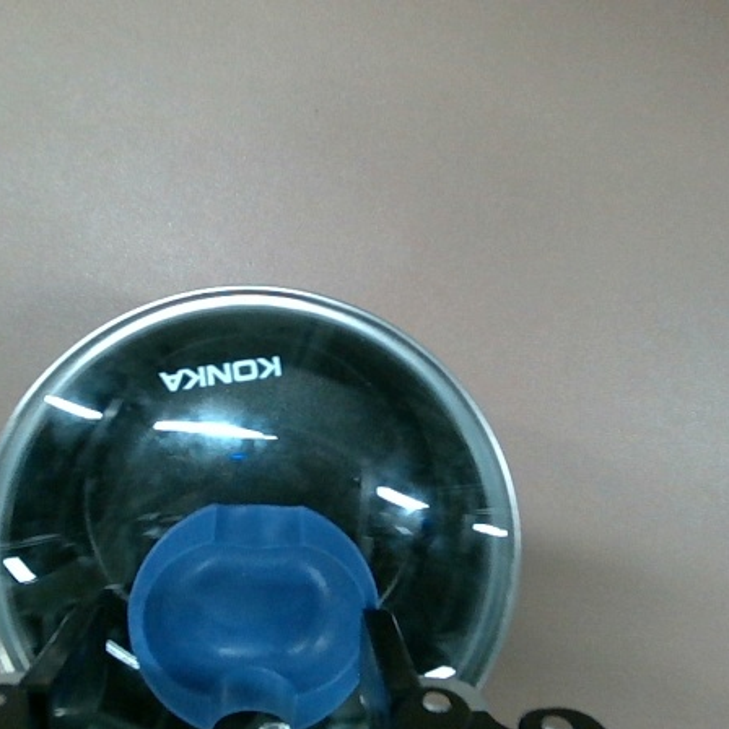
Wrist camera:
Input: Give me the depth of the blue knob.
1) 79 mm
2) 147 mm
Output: 2
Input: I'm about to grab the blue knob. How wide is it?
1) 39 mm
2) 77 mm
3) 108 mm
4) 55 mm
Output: 4
